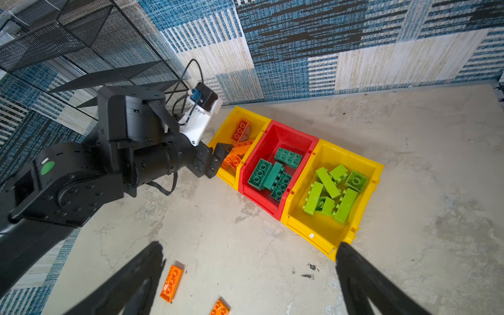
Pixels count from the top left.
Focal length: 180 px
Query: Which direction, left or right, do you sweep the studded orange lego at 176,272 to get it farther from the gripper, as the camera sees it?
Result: left
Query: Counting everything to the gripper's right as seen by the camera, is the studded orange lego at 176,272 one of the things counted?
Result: no
